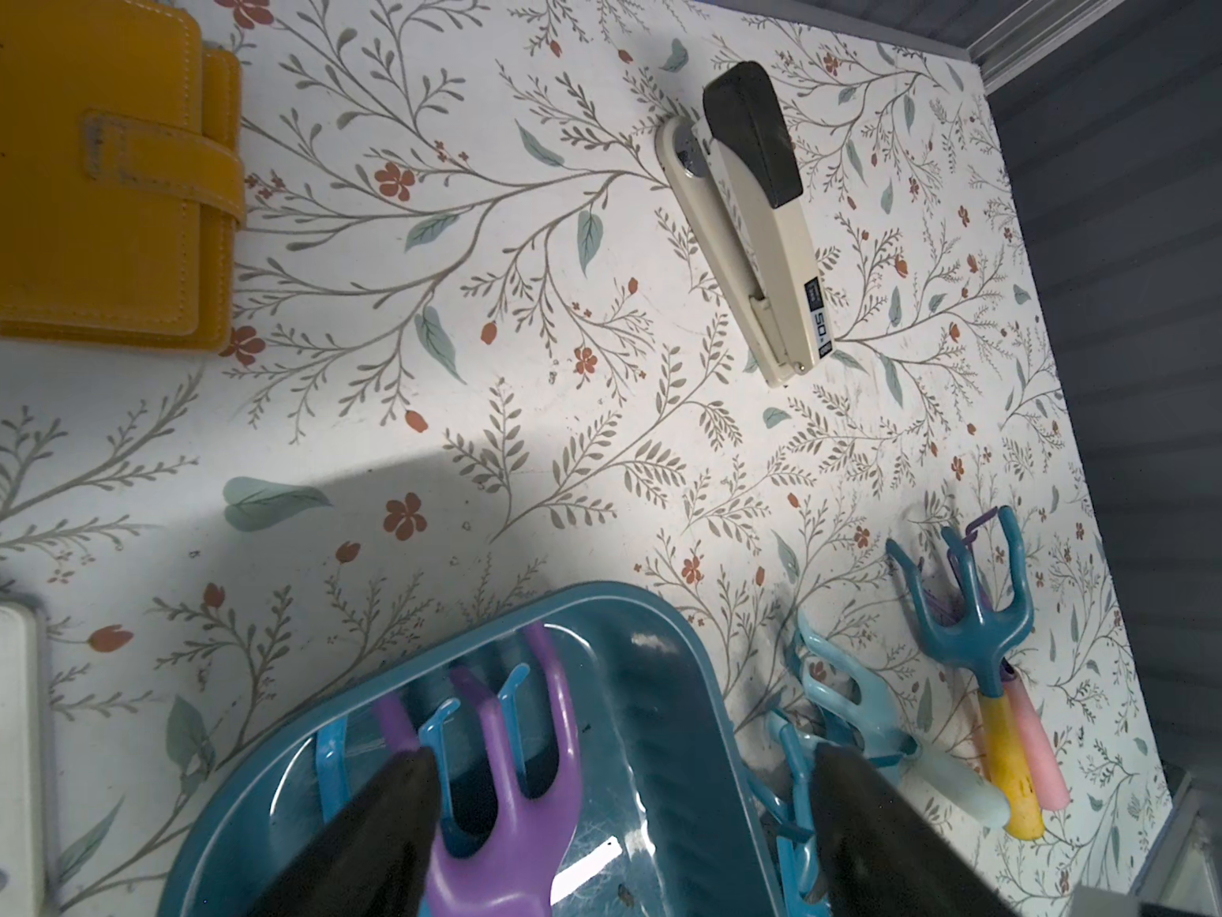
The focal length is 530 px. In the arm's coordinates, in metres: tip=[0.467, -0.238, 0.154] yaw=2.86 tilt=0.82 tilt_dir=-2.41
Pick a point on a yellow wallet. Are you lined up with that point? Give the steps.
Yellow wallet: pixel (63, 186)
Where the gripper would land if it went straight down: (456, 675)
Error right in the picture ≈ -0.124 m
Error up in the picture ≈ 0.139 m
Picture right, in the arm's axes = (cos(yaw), sin(yaw)) = (cos(2.86), sin(2.86)) = (-0.961, 0.278)
Picture up, in the arm's axes = (-sin(yaw), cos(yaw)) = (-0.278, -0.961)
Move = error right × picture right + error up × picture up = -0.124 × (-0.961, 0.278) + 0.139 × (-0.278, -0.961) = (0.081, -0.168) m
New position = tip + move = (0.467, -0.238) + (0.081, -0.168) = (0.548, -0.406) m
Distance to move = √(0.081² + (-0.168)²) = 0.187 m
Lined up (within 0.02 m)? 0.187 ≥ 0.02, so no
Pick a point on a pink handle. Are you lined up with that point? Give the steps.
Pink handle: pixel (1047, 778)
Where the gripper would land if it went straight down: (456, 675)
Error right in the picture ≈ 0.405 m
Error up in the picture ≈ -0.092 m
Picture right, in the arm's axes = (cos(yaw), sin(yaw)) = (cos(2.86), sin(2.86)) = (-0.961, 0.278)
Picture up, in the arm's axes = (-sin(yaw), cos(yaw)) = (-0.278, -0.961)
Move = error right × picture right + error up × picture up = 0.405 × (-0.961, 0.278) + (-0.092) × (-0.278, -0.961) = (-0.364, 0.201) m
New position = tip + move = (0.467, -0.238) + (-0.364, 0.201) = (0.103, -0.037) m
Distance to move = √((-0.364)² + 0.201²) = 0.416 m
Lined up (within 0.02 m)? 0.416 ≥ 0.02, so no
